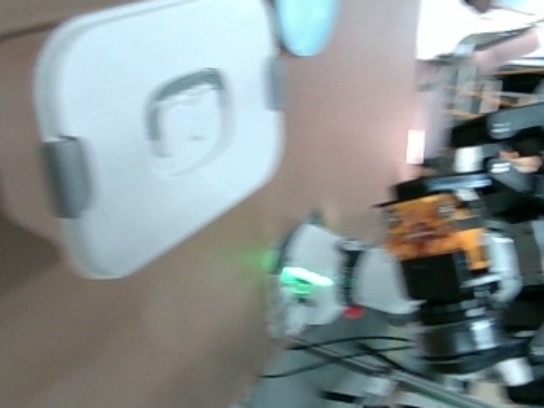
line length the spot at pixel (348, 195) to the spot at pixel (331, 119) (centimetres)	22.5
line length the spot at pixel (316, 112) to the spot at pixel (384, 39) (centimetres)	34.4
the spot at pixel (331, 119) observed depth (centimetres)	123.3
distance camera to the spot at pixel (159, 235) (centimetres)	58.4
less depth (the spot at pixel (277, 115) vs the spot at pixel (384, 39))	spot at pixel (277, 115)
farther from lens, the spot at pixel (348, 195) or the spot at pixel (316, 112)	spot at pixel (348, 195)
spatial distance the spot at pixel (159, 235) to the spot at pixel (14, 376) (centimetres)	25.9
